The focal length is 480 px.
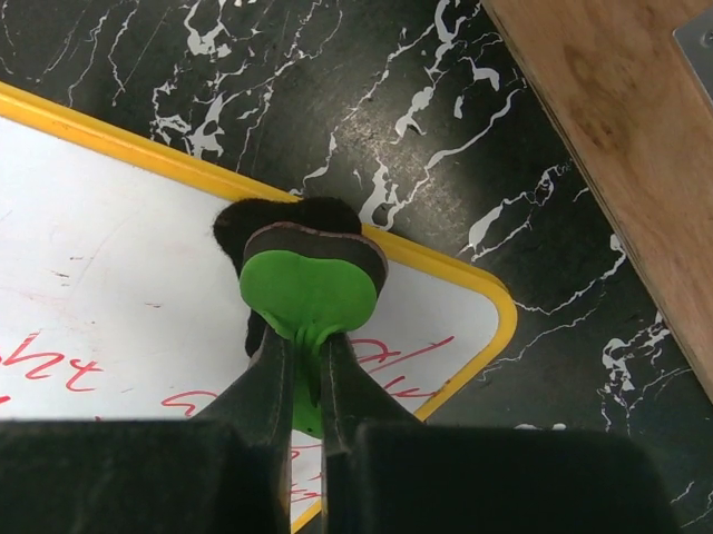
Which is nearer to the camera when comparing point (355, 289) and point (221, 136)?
point (355, 289)

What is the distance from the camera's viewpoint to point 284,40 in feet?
0.84

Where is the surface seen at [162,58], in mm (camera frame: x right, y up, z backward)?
(-107, 115, -258)

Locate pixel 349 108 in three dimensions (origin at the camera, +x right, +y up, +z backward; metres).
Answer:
(-0.004, 0.085, -0.259)

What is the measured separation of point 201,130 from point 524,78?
17.3 centimetres

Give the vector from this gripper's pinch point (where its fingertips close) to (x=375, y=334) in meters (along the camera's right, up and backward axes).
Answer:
(0.027, -0.003, -0.011)

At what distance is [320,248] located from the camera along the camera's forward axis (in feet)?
0.39

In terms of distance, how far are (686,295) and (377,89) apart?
0.623 ft

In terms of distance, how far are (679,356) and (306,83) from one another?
0.819 ft

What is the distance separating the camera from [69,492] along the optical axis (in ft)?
0.10

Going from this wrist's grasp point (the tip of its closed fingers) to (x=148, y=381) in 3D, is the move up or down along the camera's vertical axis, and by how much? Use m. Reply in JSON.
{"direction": "down", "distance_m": 0.023}

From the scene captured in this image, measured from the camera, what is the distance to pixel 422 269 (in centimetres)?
14.4

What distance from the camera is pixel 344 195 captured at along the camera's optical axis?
266 mm

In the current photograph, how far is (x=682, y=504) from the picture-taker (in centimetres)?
28.7

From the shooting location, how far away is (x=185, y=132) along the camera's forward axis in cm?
26.4

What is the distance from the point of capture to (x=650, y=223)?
0.25m

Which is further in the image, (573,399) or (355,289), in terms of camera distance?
(573,399)

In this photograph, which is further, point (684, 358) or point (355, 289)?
point (684, 358)

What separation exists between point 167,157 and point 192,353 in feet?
0.25

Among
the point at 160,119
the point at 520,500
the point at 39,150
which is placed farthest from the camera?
the point at 160,119

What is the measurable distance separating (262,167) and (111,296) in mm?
138

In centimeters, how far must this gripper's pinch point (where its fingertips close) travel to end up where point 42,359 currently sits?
9.2

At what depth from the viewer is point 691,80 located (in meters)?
0.24

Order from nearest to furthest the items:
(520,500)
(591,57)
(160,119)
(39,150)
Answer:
(520,500), (39,150), (591,57), (160,119)

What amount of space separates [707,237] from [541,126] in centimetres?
9.7

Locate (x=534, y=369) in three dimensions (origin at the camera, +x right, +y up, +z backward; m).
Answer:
(0.099, -0.058, -0.278)

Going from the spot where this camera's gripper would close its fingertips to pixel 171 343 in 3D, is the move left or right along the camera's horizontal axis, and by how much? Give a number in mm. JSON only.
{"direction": "left", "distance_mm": 43}
